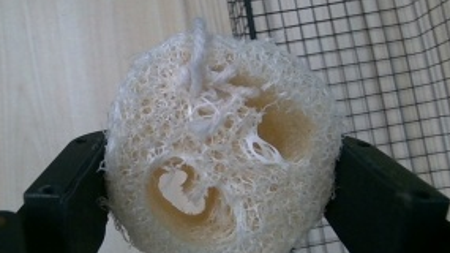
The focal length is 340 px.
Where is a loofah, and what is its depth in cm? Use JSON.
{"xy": [223, 135], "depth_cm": 6.7}
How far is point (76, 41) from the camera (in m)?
0.277
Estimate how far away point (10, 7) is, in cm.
28.0
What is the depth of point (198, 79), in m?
0.065
